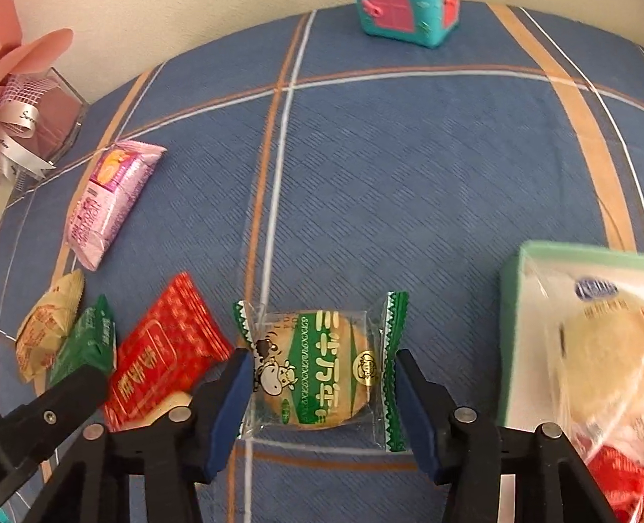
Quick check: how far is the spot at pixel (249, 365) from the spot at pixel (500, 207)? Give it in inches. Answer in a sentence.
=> A string stretched from the spot at pixel (249, 365) to the spot at pixel (500, 207) would measure 5.4 inches.
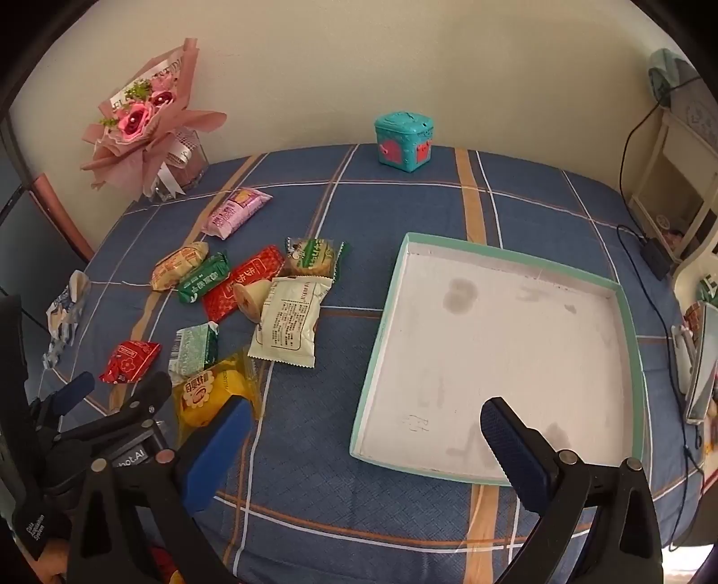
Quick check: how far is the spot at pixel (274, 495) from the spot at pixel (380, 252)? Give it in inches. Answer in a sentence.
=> A string stretched from the spot at pixel (274, 495) to the spot at pixel (380, 252) would measure 10.9 inches.
